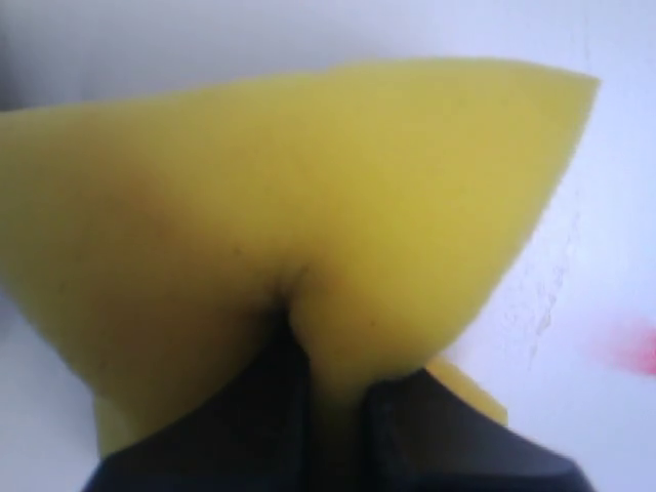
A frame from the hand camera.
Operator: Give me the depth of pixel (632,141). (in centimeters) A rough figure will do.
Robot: 13 centimeters
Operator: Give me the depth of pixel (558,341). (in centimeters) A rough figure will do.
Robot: 14 centimeters
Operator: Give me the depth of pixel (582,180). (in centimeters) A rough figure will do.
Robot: 13 centimeters
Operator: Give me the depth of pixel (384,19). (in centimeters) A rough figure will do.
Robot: 12 centimeters
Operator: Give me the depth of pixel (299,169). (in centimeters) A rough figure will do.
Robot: 12 centimeters
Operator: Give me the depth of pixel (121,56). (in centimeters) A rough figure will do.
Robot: 12 centimeters
